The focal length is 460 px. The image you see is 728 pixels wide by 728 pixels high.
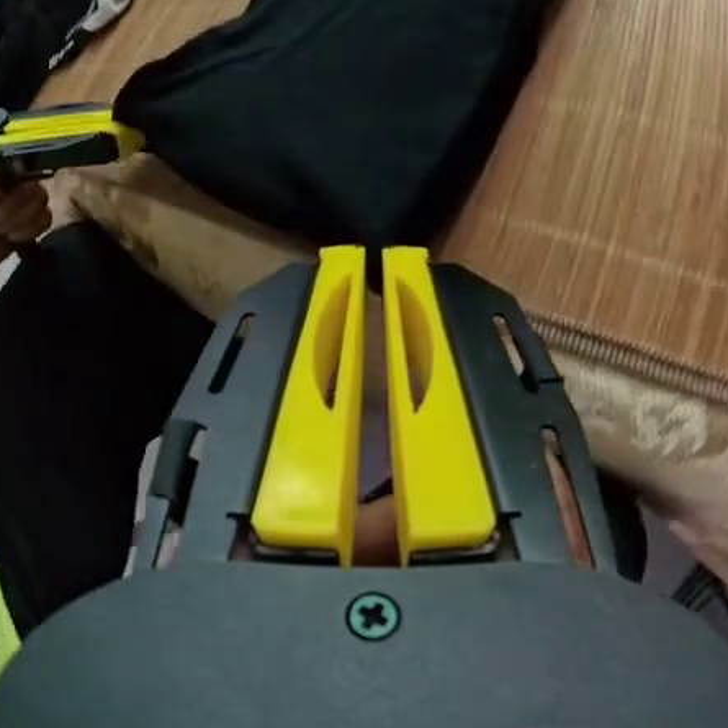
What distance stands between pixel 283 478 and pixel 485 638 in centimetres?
3.8

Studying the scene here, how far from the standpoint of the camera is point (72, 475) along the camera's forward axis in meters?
0.353

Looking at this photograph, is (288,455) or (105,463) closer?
(288,455)

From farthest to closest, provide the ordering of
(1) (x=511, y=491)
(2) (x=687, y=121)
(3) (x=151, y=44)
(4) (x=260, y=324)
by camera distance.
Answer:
1. (3) (x=151, y=44)
2. (2) (x=687, y=121)
3. (4) (x=260, y=324)
4. (1) (x=511, y=491)

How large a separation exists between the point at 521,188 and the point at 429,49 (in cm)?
8.6

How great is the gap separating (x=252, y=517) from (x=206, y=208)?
250mm

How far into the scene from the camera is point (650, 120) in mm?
162

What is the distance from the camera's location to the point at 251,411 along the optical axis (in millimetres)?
80

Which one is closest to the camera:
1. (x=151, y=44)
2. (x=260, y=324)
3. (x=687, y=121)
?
(x=260, y=324)

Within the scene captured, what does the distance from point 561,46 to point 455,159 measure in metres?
0.091

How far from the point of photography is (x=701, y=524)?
179mm

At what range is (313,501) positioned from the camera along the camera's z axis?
0.069 meters

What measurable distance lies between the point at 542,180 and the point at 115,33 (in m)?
0.497

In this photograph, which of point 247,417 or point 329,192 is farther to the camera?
point 329,192

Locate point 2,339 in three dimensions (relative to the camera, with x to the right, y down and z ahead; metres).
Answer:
(-0.322, -0.006, 0.336)

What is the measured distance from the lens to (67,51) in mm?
405

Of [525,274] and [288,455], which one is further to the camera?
[525,274]

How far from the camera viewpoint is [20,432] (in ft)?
1.070

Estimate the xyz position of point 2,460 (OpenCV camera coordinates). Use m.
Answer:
(-0.299, 0.095, 0.315)

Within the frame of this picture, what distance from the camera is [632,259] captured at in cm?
16.5

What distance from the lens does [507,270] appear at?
0.612ft

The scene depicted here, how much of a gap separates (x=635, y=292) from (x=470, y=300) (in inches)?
4.33

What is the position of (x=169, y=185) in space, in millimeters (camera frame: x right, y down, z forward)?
(-140, -120, 289)
